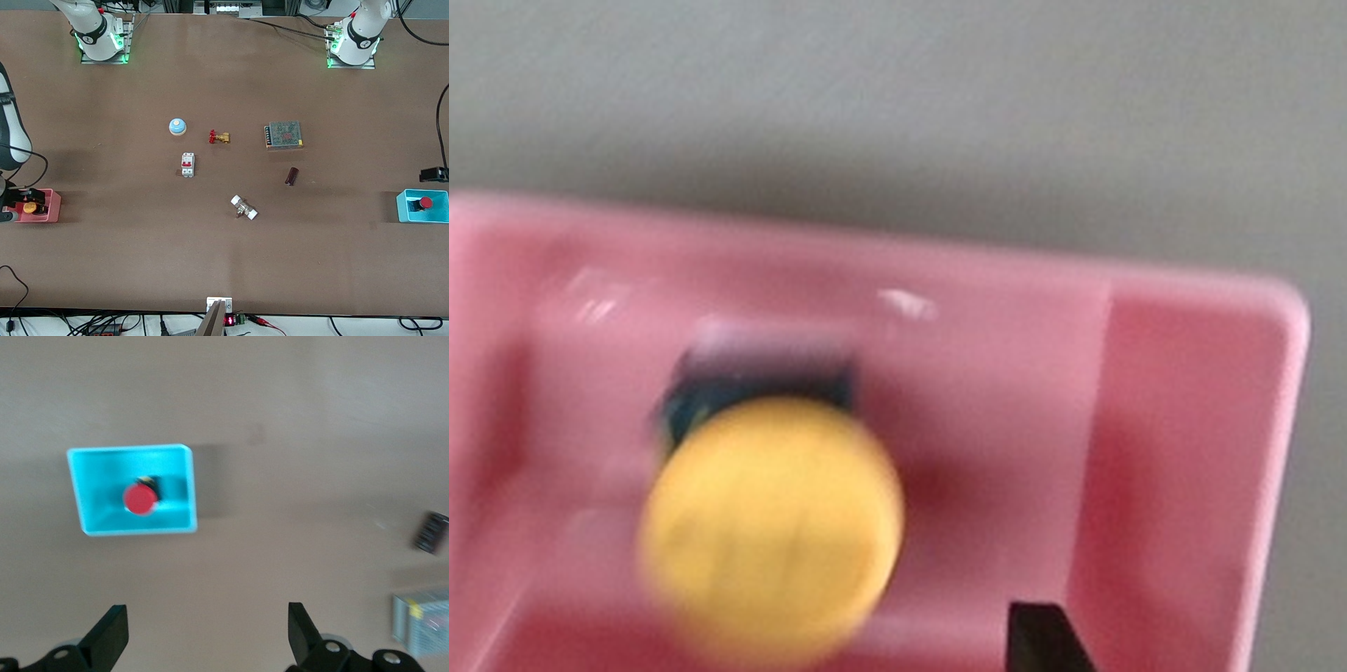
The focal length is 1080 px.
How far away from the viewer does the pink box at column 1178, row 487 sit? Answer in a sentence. Along the camera's viewing axis, the pink box at column 1178, row 487 is 22.5cm out.
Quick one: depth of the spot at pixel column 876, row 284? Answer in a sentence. The z-distance from the camera to the spot at pixel column 876, row 284 is 24.2cm.
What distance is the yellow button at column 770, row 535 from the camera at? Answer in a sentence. The yellow button at column 770, row 535 has a depth from the camera of 16.5cm.
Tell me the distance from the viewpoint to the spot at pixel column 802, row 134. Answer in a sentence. Seen from the camera, the spot at pixel column 802, row 134 lies at a depth of 23.4cm.
